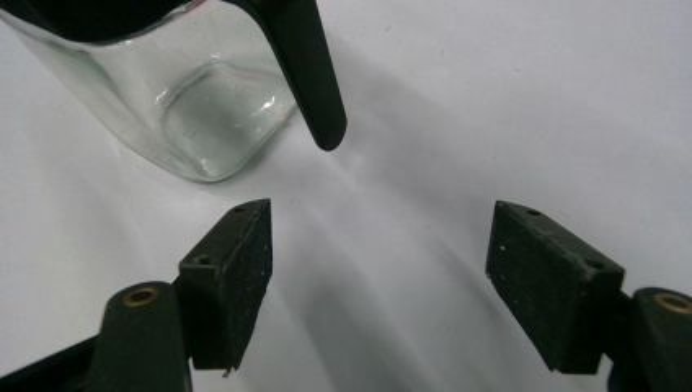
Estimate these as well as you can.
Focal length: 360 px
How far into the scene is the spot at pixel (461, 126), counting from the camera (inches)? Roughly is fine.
The distance from the camera to the spot at pixel (461, 126) is 6 in.
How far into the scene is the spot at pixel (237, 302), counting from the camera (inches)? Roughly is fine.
The distance from the camera to the spot at pixel (237, 302) is 3 in.
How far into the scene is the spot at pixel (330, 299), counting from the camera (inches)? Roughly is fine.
The distance from the camera to the spot at pixel (330, 299) is 4 in.
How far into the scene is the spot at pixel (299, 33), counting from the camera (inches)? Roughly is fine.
The distance from the camera to the spot at pixel (299, 33) is 4 in.
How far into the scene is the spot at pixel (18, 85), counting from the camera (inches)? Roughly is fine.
The distance from the camera to the spot at pixel (18, 85) is 8 in.
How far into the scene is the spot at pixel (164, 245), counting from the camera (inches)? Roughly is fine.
The distance from the camera to the spot at pixel (164, 245) is 5 in.
